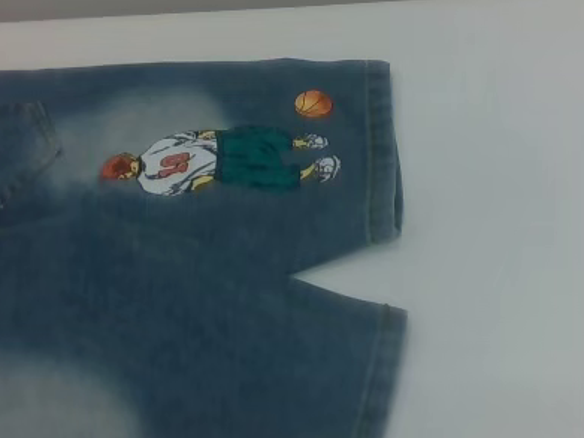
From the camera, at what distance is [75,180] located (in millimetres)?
654

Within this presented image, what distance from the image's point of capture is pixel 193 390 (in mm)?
520

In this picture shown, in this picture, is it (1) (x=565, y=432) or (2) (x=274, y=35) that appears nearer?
(1) (x=565, y=432)

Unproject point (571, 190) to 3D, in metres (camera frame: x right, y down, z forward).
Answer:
(0.185, -0.019, 0.599)

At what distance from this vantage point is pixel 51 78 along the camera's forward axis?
73.4 cm

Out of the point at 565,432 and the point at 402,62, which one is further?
the point at 402,62

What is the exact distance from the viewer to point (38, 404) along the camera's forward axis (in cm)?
52.4

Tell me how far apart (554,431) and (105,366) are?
25.9 cm

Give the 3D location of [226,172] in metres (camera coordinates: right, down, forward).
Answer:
(-0.046, -0.032, 0.641)

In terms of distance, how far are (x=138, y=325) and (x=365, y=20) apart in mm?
337

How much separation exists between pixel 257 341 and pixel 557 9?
0.385 m

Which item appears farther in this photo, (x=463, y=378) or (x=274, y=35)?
(x=274, y=35)

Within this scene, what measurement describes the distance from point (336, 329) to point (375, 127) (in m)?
0.180

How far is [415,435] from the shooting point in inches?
19.32

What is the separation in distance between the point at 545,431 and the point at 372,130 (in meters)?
0.262

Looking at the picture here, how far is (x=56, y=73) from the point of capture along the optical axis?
0.736 meters

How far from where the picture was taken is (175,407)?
51.4 cm

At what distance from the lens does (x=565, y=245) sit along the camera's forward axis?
0.568m

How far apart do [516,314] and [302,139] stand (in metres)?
0.208

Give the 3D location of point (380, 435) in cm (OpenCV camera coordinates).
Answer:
(4.8, 11.9, 49.2)

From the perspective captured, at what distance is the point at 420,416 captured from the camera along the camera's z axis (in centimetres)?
49.9
